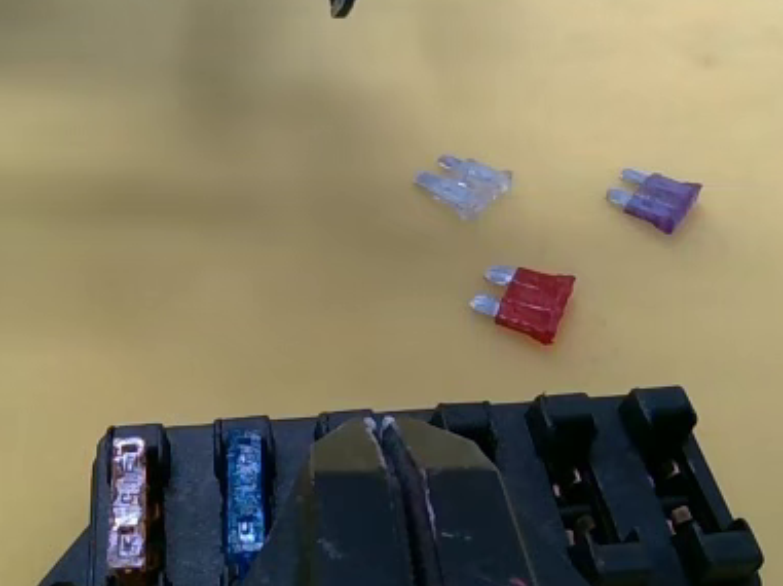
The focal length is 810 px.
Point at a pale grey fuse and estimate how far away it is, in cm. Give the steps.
Pixel: (465, 190)
Edge pixels: (420, 171), (497, 199)
Span in pixels = √((497 - 420)² + (199 - 171)²) = 82 px
Actual span ≈ 1.9 cm
Depth = focal length × actual span / span in pixels = 810 × 1.9 / 82 = 18.8 cm
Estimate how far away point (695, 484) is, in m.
0.116
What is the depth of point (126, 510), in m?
0.105
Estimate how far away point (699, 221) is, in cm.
18.2
